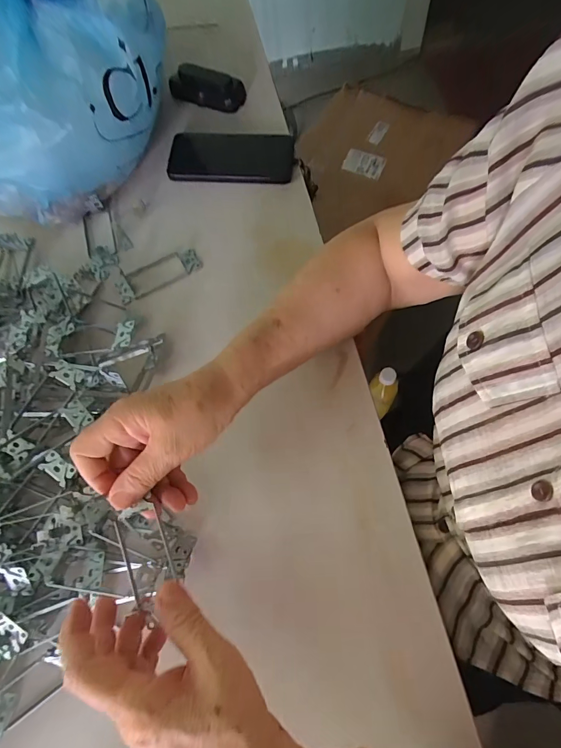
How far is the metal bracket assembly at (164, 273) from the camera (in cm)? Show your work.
Opposite edges: (117, 290), (200, 257)
Actual size ≈ 10.9 cm
Apparent size = √((200 − 117)² + (290 − 257)²) = 89 px
Focal length ≈ 380 px
Distance from the camera = focal length × actual size ÷ apparent size = 380 × 10.9 ÷ 89 = 46.5 cm
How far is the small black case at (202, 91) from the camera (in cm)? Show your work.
Opposite edges: (169, 78), (246, 99)
Actual size ≈ 11.5 cm
Apparent size = √((246 − 169)² + (99 − 78)²) = 80 px
Distance from the camera = focal length × actual size ÷ apparent size = 380 × 11.5 ÷ 80 = 54.6 cm
